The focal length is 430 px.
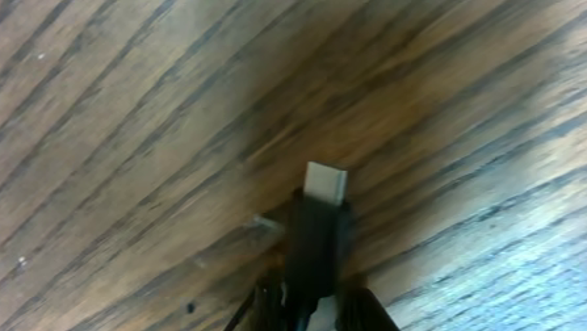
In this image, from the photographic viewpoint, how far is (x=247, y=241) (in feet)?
0.314

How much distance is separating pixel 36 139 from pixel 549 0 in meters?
0.106

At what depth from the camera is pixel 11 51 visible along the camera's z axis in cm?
8.9

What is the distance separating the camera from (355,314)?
0.085 m

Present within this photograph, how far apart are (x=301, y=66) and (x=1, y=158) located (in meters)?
0.070

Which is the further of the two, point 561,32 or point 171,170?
point 171,170

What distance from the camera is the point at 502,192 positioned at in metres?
0.083

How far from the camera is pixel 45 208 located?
0.330 feet

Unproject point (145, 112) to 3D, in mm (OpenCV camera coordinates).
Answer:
(-30, -11, 89)

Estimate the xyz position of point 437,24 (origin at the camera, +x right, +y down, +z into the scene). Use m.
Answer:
(0.026, -0.026, 0.075)

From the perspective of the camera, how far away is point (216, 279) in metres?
0.100

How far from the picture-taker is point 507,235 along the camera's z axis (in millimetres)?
86

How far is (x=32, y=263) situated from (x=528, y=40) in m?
0.119

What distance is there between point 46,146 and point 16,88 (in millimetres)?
13

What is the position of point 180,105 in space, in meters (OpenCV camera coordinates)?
(-0.023, -0.012, 0.087)

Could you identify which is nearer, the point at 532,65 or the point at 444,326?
the point at 532,65

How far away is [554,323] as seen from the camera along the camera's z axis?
91mm

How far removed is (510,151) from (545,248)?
2.3 cm

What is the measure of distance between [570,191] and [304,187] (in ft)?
0.176

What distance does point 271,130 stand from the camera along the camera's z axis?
8.6 cm
